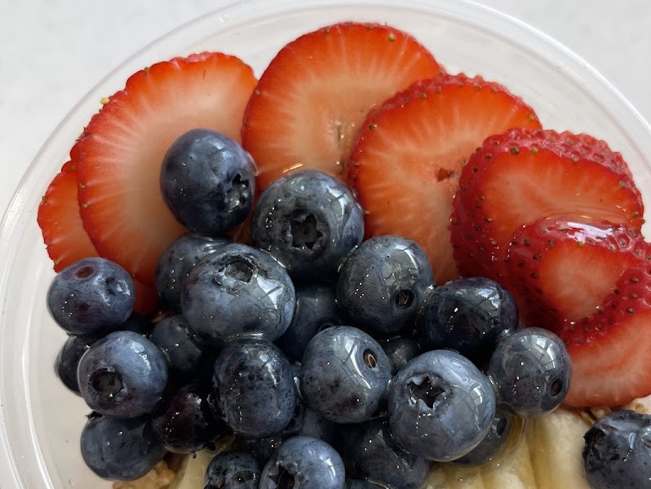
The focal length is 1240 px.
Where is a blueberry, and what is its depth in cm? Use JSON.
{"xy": [440, 406], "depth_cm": 17.9}
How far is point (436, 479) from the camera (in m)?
0.198
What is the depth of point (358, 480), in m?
0.190
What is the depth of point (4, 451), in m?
0.215
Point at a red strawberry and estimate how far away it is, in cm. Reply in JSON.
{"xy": [145, 146], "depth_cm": 20.7}
